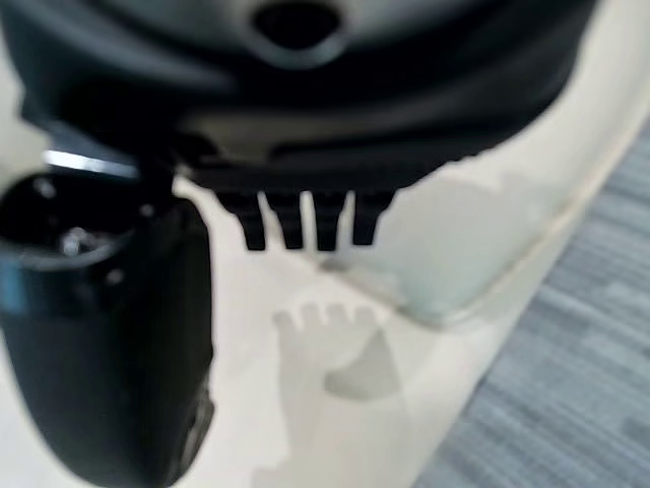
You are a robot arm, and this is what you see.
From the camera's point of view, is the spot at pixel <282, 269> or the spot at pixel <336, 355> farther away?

spot at pixel <282, 269>

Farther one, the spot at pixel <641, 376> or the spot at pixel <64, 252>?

spot at pixel <641, 376>

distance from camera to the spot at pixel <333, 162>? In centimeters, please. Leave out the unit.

6.6

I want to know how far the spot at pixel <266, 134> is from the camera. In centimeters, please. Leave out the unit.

5.7

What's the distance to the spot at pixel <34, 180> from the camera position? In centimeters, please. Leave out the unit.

6.4

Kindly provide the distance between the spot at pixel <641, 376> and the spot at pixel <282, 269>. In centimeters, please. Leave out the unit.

61.6

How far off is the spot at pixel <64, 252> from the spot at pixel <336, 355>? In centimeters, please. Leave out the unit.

19.0

